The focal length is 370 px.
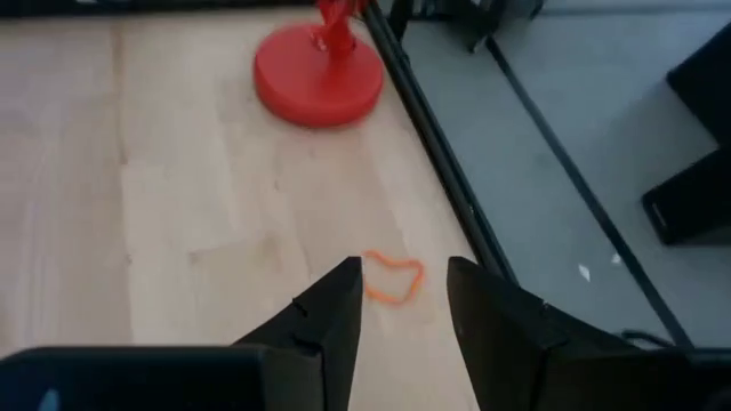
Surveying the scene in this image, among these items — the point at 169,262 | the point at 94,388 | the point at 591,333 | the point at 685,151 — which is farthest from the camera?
the point at 685,151

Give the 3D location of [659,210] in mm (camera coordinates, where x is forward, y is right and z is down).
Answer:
(1505, 1202, 13)

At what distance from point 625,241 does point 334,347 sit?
172.6 cm

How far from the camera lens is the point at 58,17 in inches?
15.91

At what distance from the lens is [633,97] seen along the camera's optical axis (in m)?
1.887

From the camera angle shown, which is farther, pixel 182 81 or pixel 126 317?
pixel 182 81

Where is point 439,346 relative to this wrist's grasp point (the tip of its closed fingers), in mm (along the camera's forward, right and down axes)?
(205, 50, 100)

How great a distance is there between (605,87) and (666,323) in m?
1.195

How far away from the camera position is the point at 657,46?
215.8 centimetres

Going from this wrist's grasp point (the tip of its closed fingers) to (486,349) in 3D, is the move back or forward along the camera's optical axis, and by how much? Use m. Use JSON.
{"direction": "back", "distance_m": 0.030}

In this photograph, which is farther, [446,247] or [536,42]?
[536,42]

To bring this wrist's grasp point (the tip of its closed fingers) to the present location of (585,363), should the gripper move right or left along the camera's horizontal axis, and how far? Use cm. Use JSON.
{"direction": "right", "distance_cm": 1.8}

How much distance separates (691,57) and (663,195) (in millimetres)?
961

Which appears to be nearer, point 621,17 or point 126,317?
point 126,317

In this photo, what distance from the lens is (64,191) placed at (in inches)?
12.50

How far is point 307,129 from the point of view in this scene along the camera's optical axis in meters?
0.395

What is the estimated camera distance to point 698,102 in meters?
1.853

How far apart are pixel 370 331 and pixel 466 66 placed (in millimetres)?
1724

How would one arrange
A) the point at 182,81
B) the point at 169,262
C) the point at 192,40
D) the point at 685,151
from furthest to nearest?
the point at 685,151
the point at 192,40
the point at 182,81
the point at 169,262

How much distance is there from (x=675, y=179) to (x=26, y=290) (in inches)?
74.12

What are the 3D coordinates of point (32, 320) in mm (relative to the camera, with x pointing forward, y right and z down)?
(270, -247, 83)

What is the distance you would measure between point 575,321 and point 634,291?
1634 millimetres

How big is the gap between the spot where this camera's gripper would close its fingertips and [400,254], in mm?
240

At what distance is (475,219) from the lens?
1.201ft

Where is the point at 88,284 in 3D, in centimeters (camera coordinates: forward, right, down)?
(28.7, -21.9, 6.1)

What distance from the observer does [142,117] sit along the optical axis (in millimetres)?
366

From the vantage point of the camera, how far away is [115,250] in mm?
303
